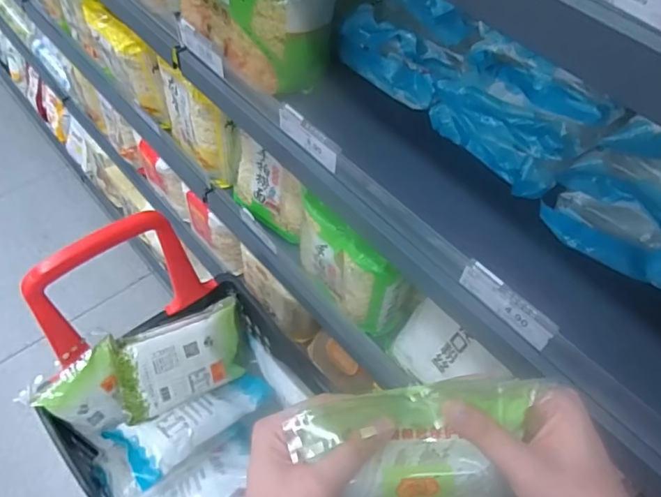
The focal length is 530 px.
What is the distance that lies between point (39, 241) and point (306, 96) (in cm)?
142.0

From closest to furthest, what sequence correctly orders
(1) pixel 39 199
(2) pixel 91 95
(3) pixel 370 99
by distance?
1. (3) pixel 370 99
2. (2) pixel 91 95
3. (1) pixel 39 199

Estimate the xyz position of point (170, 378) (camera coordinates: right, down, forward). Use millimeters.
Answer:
(-277, 225, 916)

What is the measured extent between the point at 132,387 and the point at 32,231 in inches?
44.87

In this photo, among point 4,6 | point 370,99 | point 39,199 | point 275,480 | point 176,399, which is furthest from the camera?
point 39,199

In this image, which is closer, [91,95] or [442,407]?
[442,407]

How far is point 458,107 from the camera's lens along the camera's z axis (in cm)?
62.9

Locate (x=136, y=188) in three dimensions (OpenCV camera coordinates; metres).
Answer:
(-0.527, -0.164, 1.438)

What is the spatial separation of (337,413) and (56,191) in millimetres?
1810

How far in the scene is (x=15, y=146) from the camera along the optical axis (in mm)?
1915

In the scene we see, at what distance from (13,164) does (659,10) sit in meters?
2.08

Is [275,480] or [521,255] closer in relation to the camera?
[275,480]

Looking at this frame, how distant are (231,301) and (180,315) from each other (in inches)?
4.02

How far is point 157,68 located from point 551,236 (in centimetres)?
70.0

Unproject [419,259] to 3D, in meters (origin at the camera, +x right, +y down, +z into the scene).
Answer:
(0.096, 0.012, 0.574)

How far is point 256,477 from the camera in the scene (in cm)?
34.1

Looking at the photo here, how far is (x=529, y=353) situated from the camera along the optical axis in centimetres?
51.6

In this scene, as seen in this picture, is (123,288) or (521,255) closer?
(521,255)

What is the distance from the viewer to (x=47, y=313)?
79.5cm

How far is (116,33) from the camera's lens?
912mm

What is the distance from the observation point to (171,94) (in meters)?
0.92

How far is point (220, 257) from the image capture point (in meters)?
1.25

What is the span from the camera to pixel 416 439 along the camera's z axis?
35.3 centimetres
